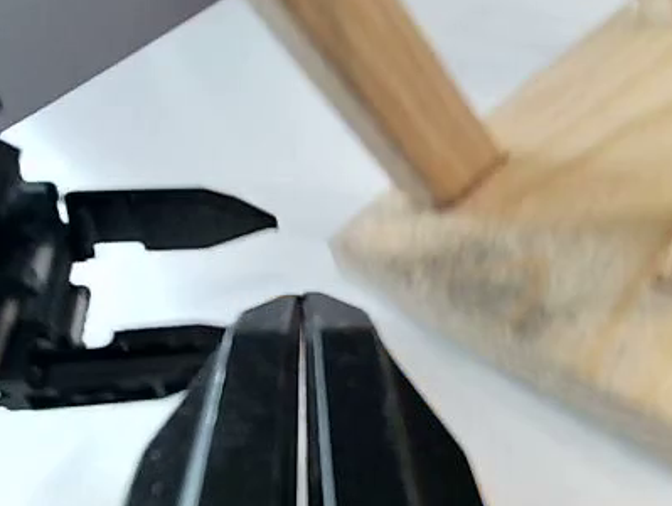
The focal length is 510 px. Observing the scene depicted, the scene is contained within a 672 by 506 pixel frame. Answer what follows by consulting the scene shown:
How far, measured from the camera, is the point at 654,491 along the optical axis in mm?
130

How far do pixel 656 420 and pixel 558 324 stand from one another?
0.03 metres

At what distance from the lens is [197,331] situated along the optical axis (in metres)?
0.17

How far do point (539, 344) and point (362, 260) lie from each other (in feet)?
0.26

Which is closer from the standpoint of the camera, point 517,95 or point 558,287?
point 558,287

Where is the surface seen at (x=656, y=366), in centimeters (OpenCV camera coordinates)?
(8.1, 3.0, 13.8)

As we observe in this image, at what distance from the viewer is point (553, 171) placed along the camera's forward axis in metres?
0.21

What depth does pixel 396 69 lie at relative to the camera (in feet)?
0.62

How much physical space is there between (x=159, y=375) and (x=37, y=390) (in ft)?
0.14

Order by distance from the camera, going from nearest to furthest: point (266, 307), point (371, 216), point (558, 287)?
point (266, 307) < point (558, 287) < point (371, 216)

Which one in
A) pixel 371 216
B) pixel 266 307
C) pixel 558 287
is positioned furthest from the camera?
pixel 371 216

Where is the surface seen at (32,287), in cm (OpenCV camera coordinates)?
(-10.0, 1.1, 16.0)

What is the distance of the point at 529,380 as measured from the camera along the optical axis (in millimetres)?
162

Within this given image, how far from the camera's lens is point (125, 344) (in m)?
0.16

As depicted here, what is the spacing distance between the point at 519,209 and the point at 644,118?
0.205ft

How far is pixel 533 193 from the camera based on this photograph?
0.664 feet

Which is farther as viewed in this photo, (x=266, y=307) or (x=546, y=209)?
(x=546, y=209)

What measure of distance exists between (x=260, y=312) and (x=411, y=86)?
0.444 ft

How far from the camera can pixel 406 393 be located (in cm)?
6.8

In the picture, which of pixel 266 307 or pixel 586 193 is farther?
pixel 586 193

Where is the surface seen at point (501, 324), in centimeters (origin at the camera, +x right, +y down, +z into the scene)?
(5.1, 2.2, 16.3)

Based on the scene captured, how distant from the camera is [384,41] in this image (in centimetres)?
18.3

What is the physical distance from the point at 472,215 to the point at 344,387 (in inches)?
5.93
